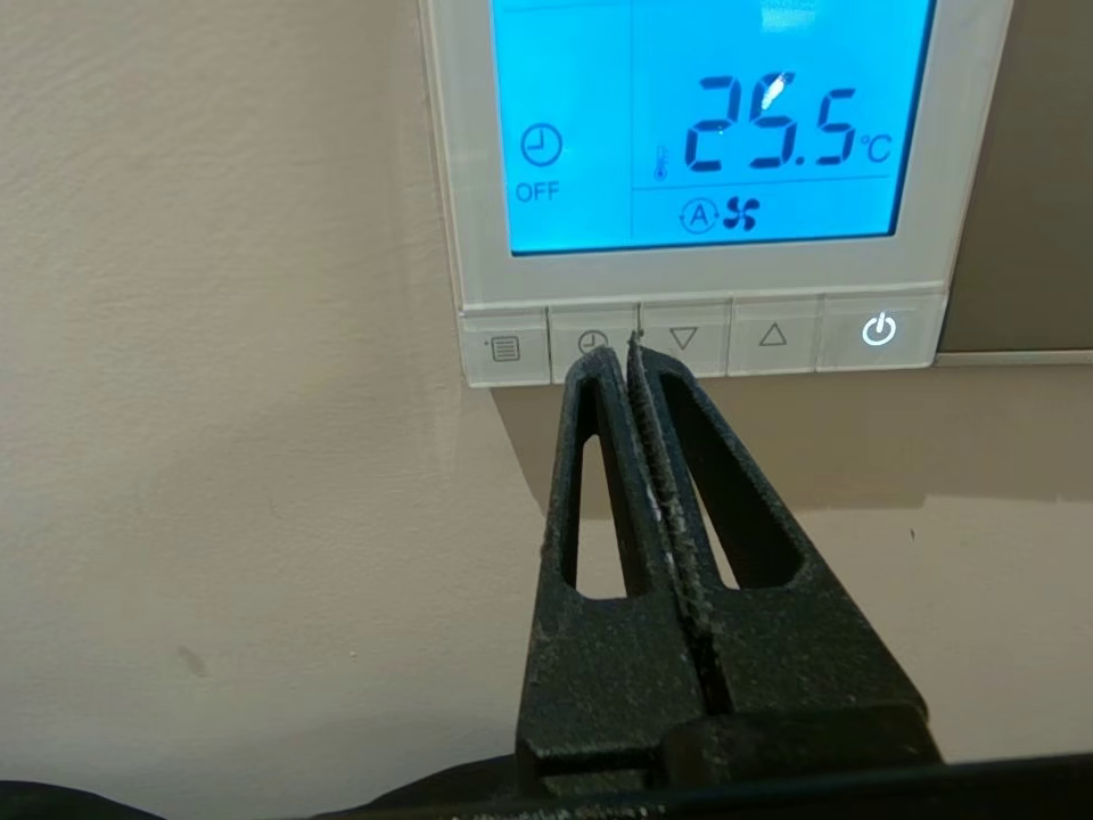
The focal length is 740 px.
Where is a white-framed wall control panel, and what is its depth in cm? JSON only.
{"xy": [705, 280], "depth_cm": 12.1}
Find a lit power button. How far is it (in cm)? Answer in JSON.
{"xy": [878, 329], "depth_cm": 12.4}
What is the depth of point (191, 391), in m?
0.15
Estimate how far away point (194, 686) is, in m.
0.20
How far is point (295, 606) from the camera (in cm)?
18.1
